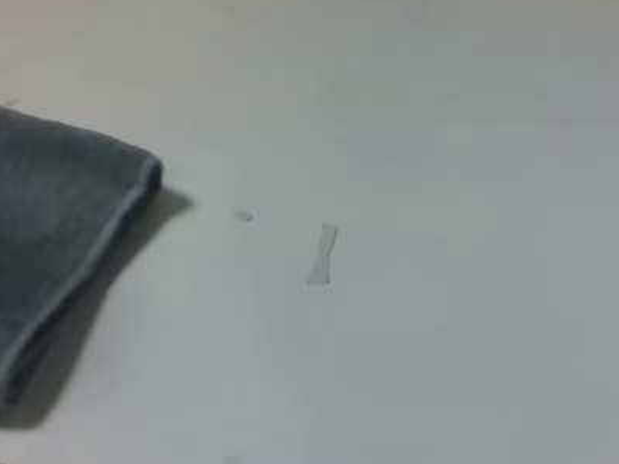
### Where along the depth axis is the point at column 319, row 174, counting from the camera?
Depth: 0.505 meters.

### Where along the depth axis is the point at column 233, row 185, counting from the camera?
Depth: 0.502 meters.

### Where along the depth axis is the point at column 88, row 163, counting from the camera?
Depth: 0.490 meters.

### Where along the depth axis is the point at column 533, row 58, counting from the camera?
Depth: 0.563 meters.

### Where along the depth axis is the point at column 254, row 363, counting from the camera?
Depth: 0.426 meters.

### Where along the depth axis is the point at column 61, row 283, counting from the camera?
Depth: 0.442 meters.

